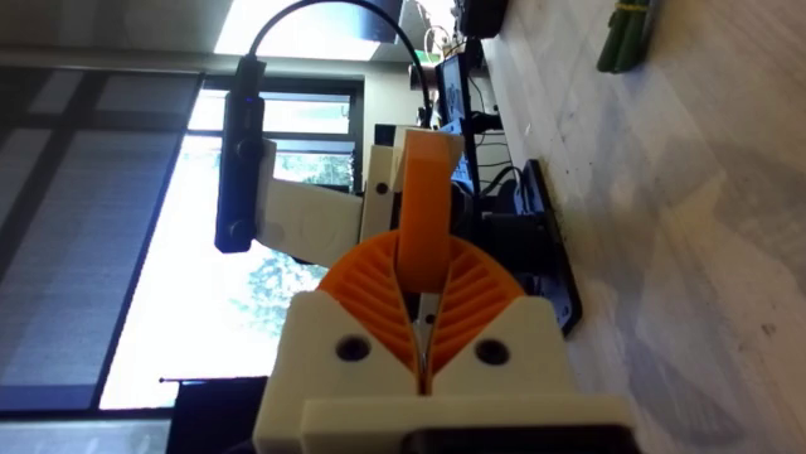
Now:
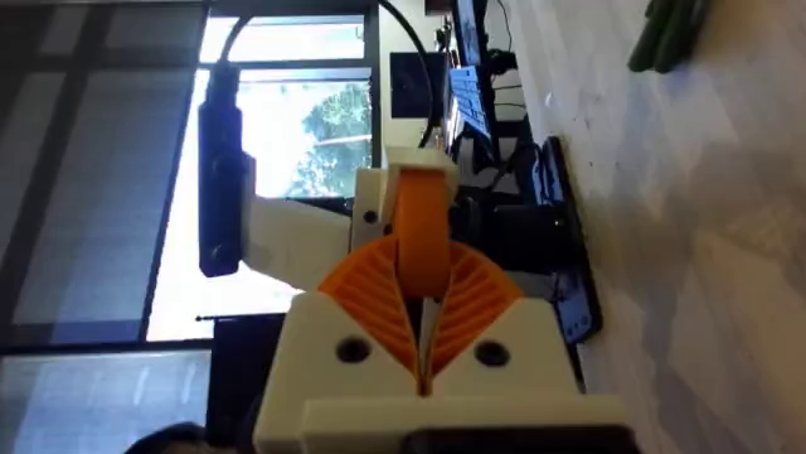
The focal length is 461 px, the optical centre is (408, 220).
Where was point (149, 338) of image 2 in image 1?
[102, 406]
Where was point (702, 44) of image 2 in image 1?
[653, 45]
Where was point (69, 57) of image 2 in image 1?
[59, 116]
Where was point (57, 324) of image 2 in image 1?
[1, 388]
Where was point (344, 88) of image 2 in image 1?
[327, 161]
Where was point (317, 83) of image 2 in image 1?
[301, 154]
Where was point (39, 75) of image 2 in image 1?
[25, 132]
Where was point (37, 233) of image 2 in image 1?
out of view
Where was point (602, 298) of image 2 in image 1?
[582, 289]
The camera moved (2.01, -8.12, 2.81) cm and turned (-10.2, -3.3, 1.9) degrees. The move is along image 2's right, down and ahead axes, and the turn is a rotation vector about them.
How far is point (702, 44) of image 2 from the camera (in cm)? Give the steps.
Same point in image 1: (653, 45)
Lens distortion: small
Without the rotation = (653, 45) rotated by (10.2, 3.3, -1.9) degrees = (705, -75)
Disparity in y = -75 - 44 = -119 px
Pixels from centre = -75 - 220 = -295 px
Depth = (focal length * move down - pixels from centre * move ahead) / disparity = (461 * (-8.12) - (-295) * 2.81) / (-119) = (-3743.32 - (-828.95)) / (-119) = -2914.37 / (-119) = 24.5 cm
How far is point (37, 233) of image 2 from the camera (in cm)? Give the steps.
Same point in image 1: out of view, so can't triangulate
Depth by eye ~ 227.2 cm
